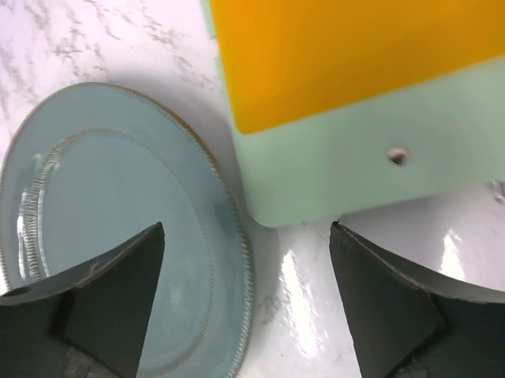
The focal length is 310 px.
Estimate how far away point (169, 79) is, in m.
0.183
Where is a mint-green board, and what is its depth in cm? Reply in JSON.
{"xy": [319, 165], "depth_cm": 14.1}
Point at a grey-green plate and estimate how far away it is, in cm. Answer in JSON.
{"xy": [102, 164], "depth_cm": 20.5}
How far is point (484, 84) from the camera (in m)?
0.114
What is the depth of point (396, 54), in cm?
12.5
